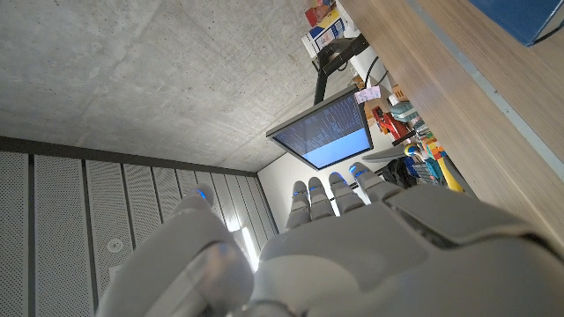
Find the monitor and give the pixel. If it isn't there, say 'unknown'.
column 322, row 136
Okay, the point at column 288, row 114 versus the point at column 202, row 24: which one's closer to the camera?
point at column 202, row 24
